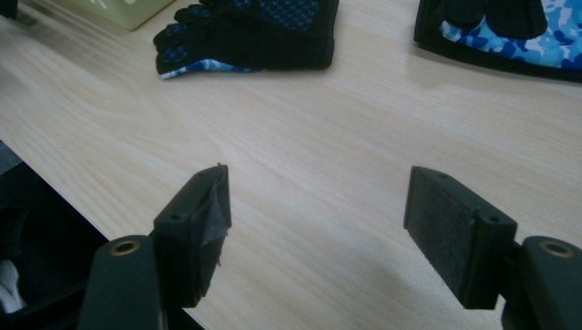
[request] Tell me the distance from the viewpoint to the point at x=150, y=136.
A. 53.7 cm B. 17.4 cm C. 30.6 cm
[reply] B
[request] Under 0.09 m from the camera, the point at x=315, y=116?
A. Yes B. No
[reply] B
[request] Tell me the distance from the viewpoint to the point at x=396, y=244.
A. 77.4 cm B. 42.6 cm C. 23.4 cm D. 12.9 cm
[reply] D
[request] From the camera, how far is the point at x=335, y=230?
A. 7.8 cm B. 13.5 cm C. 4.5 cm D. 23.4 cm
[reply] B
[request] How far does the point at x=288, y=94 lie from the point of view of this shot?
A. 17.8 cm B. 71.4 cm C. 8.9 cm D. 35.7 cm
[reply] A
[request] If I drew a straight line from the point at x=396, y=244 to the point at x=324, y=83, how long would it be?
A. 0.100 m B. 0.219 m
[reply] A
